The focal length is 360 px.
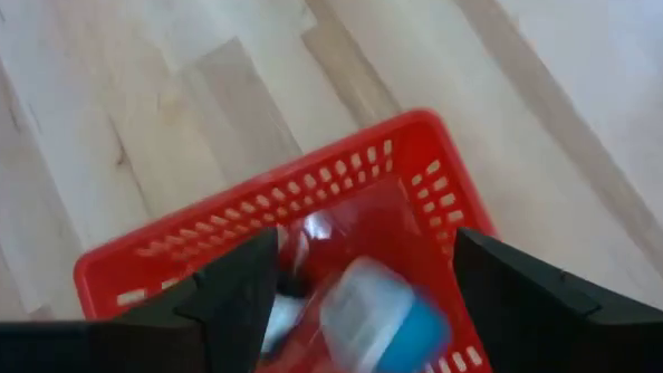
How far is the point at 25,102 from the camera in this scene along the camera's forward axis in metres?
0.222

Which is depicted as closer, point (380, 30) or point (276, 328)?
point (276, 328)

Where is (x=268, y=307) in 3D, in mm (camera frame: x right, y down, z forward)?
(-16, 32, 96)

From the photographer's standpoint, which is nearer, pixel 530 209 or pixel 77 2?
pixel 530 209

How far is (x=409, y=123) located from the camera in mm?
124

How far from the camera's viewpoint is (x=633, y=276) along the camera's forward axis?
0.176 metres

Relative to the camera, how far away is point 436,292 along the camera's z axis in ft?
0.596

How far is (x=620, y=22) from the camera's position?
0.184 meters

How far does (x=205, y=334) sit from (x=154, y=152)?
0.173 metres

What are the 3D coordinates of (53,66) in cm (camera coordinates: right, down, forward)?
(-16.9, -7.3, 22.3)

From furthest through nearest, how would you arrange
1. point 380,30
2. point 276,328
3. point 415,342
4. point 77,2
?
point 77,2 > point 380,30 > point 276,328 > point 415,342

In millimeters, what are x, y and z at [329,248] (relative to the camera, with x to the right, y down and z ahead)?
(-1, 32, 190)

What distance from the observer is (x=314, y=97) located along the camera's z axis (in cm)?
20.1

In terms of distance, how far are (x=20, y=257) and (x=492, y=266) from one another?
0.254m

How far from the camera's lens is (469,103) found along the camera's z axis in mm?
192

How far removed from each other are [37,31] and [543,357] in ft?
0.990

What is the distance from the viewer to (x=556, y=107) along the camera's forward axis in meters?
0.185

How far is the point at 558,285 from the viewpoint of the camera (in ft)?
0.219

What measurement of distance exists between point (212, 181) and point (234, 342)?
142mm

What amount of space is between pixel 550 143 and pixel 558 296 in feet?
0.486

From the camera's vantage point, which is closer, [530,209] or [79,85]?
[530,209]

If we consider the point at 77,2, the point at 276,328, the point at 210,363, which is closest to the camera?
the point at 210,363

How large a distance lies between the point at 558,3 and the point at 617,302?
0.611ft
